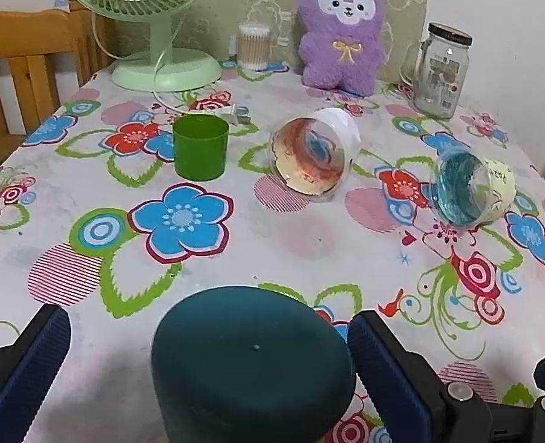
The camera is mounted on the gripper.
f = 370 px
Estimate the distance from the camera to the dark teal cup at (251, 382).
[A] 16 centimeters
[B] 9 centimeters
B
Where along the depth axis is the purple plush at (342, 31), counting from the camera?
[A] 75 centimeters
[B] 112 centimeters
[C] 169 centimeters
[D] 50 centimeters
D
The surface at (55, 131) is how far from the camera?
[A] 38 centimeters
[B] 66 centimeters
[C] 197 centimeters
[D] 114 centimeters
A
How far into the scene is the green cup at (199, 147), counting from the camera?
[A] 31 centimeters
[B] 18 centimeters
A
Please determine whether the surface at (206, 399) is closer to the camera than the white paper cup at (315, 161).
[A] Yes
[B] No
A
